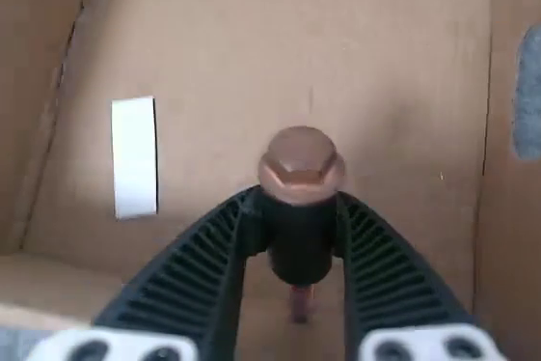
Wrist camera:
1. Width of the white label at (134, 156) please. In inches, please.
0.7 inches
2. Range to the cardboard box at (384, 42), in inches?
8.1 inches
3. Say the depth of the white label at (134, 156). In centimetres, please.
19.2 centimetres
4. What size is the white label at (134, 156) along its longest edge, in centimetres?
5.4 centimetres
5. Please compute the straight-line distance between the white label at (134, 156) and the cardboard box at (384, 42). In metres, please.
0.124 metres
